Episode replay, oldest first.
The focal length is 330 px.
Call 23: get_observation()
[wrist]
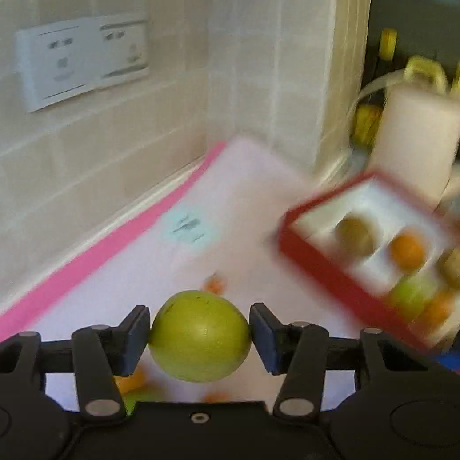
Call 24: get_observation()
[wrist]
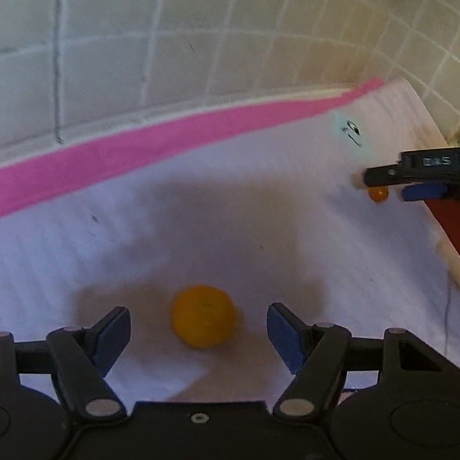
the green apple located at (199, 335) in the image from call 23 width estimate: 43 mm.
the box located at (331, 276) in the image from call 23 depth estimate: 348 mm.
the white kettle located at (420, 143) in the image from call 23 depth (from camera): 428 mm.
